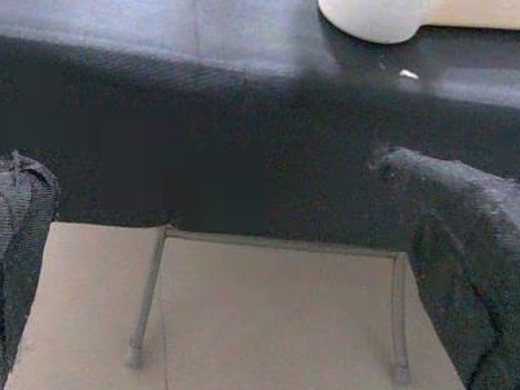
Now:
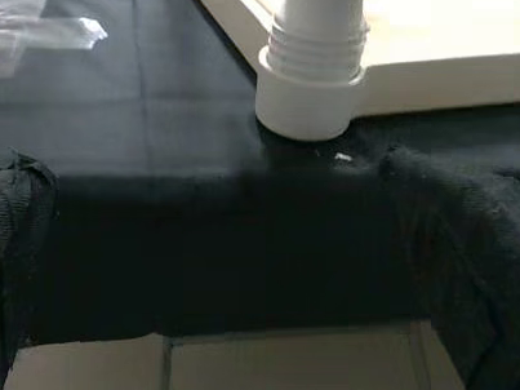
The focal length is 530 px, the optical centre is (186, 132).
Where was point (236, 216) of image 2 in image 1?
[283, 119]
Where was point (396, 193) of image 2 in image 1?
on the gripper
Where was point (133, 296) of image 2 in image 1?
[158, 187]
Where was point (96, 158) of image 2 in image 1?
[137, 34]
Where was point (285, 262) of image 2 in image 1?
[325, 176]
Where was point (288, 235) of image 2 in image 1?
[335, 148]
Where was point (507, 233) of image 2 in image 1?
on the gripper
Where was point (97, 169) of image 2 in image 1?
[138, 46]
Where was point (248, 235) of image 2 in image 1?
[292, 142]
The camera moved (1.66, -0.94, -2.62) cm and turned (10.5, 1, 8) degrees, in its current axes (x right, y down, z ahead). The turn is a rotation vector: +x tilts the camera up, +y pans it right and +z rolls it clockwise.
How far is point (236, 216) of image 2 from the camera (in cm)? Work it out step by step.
Match in image 1: (283, 119)
Lens distortion: small
With the camera's turn undone = (283, 119) rotated by (-10.5, -1, -8) degrees = (278, 203)
Shift in x = 278 - 236 = 42 px
Pixels from centre = 278 - 186 = 92 px
Depth = (focal length * move right - pixels from centre * move ahead) / shift = (530 * 1.66 - 92 * (-2.62)) / 42 = (879.8 - (-241.04)) / 42 = 1120.84 / 42 = 26.7 cm
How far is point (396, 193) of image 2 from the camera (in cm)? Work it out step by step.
Match in image 1: it moves with the camera, so can't triangulate
Depth by eye: about 9.8 cm
